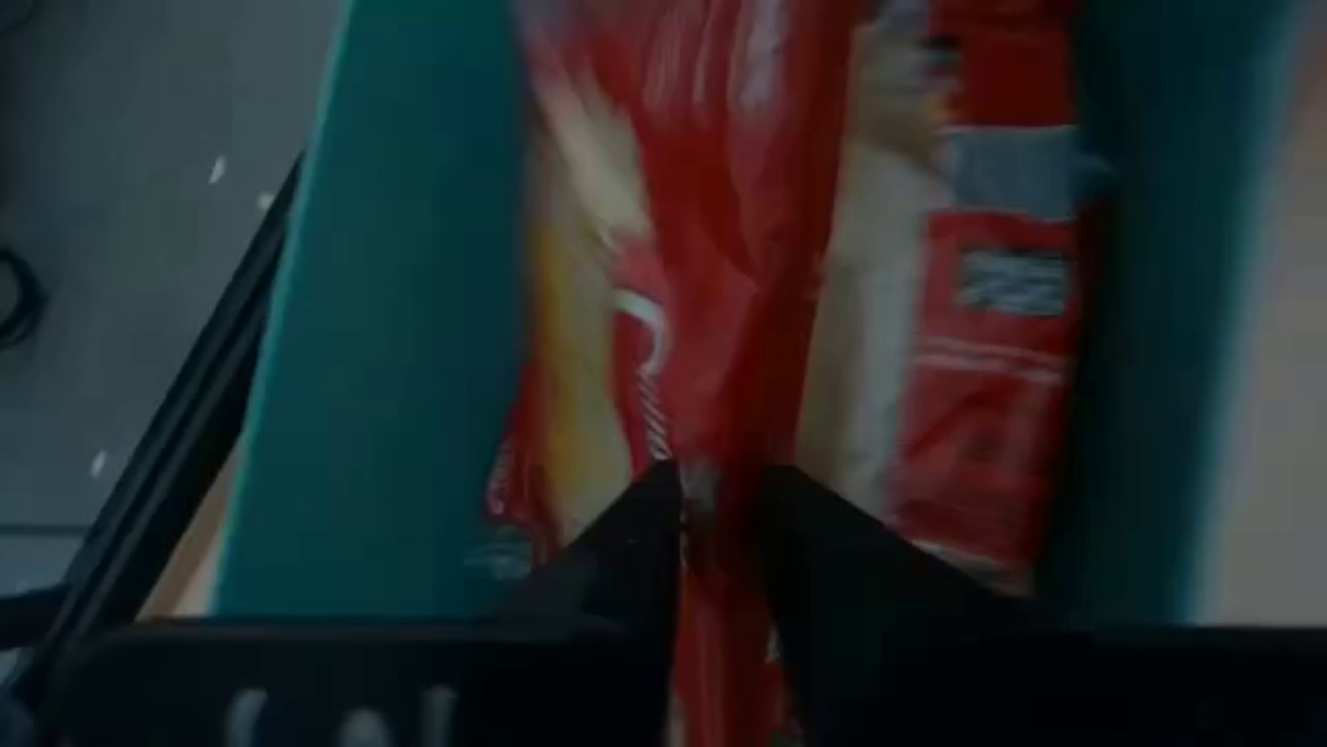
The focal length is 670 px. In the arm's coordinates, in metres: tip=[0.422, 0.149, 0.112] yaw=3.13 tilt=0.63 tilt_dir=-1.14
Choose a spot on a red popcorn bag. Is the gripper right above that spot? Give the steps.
Red popcorn bag: at (695, 449)
Where the gripper would land: (730, 498)
Gap right in the image ≈ -0.002 m
Gap up in the image ≈ 0.006 m
Image right, in the arm's axes = (cos(yaw), sin(yaw)) = (cos(3.13), sin(3.13)) = (-1.000, 0.012)
Image up, in the arm's axes = (-sin(yaw), cos(yaw)) = (-0.012, -1.000)
Move = gap right × image right + gap up × image up = -0.002 × (-1.000, 0.012) + 0.006 × (-0.012, -1.000) = (0.002, -0.006) m
Goal = tip + move = (0.422, 0.149) + (0.002, -0.006) = (0.424, 0.143) m
Length of the move = √(0.002² + (-0.006)²) = 0.006 m
Lined up (within 0.02 m)? 0.006 < 0.02, so yes
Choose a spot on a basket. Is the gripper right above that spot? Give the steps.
Basket: at (384, 312)
Where the gripper would land: (730, 498)
Gap right in the image ≈ -0.088 m
Gap up in the image ≈ 0.045 m
Image right, in the arm's axes = (cos(yaw), sin(yaw)) = (cos(3.13), sin(3.13)) = (-1.000, 0.012)
Image up, in the arm's axes = (-sin(yaw), cos(yaw)) = (-0.012, -1.000)
Move = gap right × image right + gap up × image up = -0.088 × (-1.000, 0.012) + 0.045 × (-0.012, -1.000) = (0.087, -0.046) m
Goal = tip + move = (0.422, 0.149) + (0.087, -0.046) = (0.509, 0.103) m
Length of the move = √(0.087² + (-0.046)²) = 0.098 m
Lined up (within 0.02 m)? 0.098 ≥ 0.02, so no
